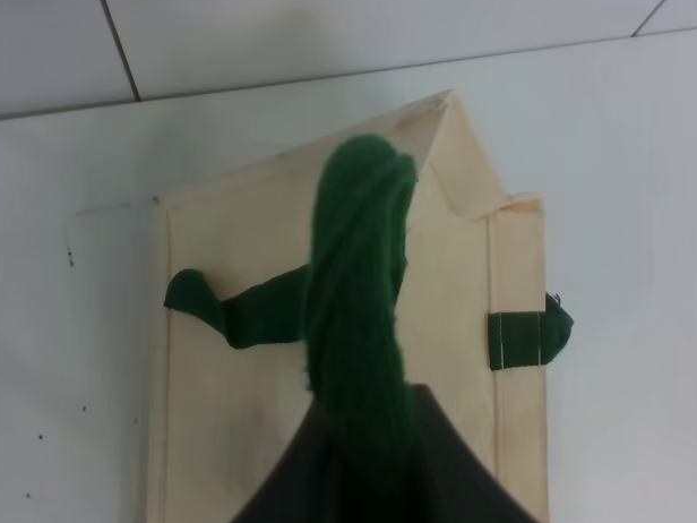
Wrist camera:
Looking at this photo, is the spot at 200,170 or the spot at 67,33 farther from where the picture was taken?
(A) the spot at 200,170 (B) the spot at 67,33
(A)
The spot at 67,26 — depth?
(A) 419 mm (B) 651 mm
(A)
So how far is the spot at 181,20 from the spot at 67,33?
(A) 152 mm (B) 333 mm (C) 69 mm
(C)
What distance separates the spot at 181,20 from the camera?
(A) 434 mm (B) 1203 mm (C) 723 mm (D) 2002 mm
(A)
